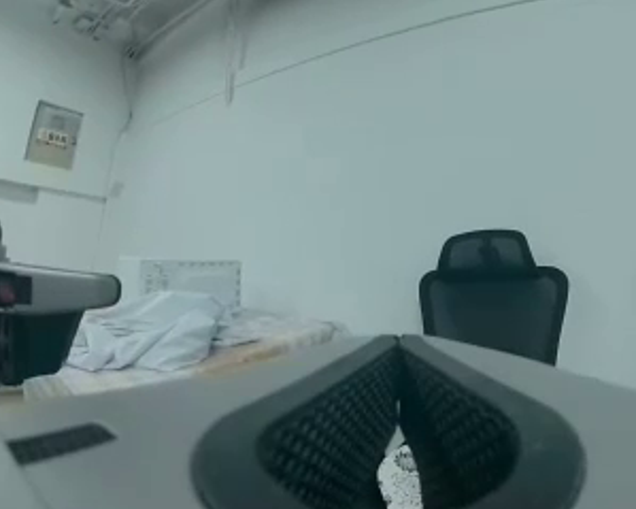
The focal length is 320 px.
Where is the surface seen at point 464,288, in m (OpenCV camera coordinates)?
(0.504, 0.135, 1.060)

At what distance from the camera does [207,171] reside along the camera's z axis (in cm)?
215.7

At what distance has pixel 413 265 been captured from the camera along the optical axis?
126.3 cm

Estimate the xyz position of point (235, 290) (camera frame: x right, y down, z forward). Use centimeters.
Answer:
(-36.4, 16.1, 147.4)

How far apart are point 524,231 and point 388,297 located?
609mm

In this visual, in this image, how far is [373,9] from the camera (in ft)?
4.579

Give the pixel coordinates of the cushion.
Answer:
(398, 482)

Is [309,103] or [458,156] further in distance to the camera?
[309,103]

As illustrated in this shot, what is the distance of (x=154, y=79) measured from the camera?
291.7cm

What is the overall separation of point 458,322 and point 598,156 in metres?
0.787

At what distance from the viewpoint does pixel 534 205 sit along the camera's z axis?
0.966 m

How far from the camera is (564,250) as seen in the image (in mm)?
907

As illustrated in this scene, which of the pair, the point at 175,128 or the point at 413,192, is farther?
the point at 175,128

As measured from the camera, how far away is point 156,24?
2745 mm

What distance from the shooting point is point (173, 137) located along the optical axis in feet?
8.247

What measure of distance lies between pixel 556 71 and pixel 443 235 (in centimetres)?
81.0

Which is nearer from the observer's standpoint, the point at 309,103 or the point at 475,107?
the point at 475,107

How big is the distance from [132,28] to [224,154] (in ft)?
7.262
